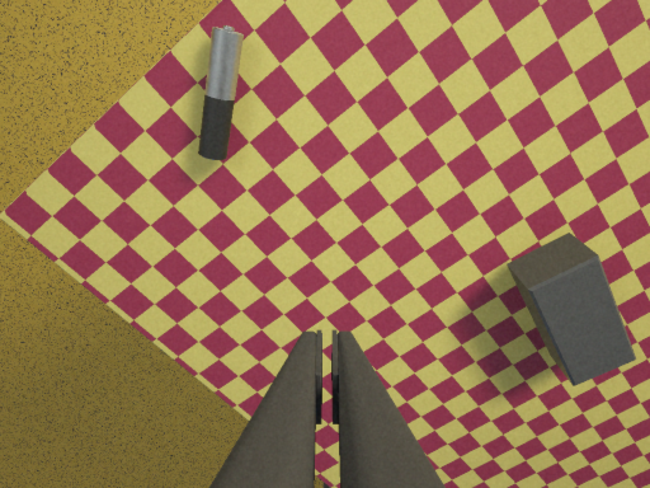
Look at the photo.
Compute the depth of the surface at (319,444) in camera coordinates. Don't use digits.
ten inches
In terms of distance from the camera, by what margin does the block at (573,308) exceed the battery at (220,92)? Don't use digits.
one inch
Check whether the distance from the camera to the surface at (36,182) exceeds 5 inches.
yes
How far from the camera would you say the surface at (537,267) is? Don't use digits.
seven inches
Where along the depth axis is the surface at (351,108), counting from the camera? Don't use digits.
seven inches
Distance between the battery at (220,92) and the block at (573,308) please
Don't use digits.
six inches
